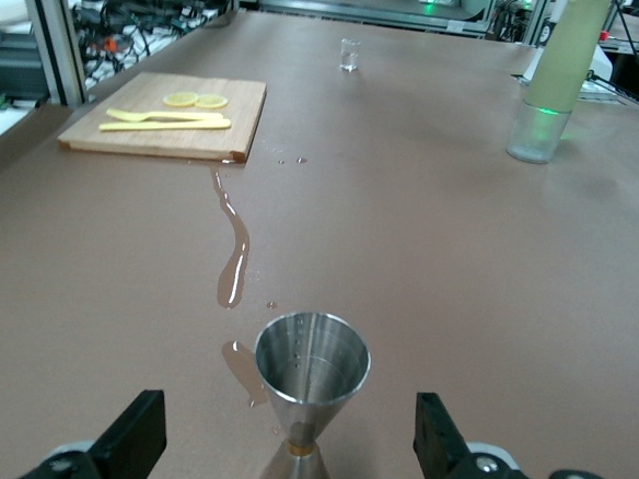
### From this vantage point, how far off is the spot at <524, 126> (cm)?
65.5cm

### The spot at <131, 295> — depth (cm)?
34.5cm

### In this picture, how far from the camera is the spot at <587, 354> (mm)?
343mm

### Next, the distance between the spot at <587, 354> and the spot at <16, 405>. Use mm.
414mm

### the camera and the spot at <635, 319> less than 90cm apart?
yes

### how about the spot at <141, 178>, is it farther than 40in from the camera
no

